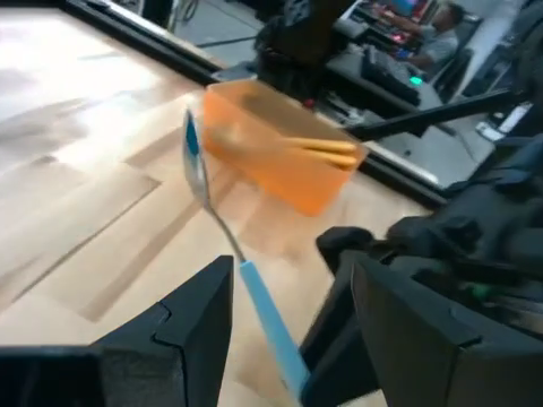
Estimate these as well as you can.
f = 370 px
**Question:** Does the direction the gripper faces take it within 1 inch of the light-blue handle at pixel (x=292, y=363)? Reply YES or NO.
**Answer:** NO.

**Question:** Tell me how much farther the gripper must advance to line up with the light-blue handle at pixel (x=292, y=363). Report lengths in inches.
**Answer:** 1.0

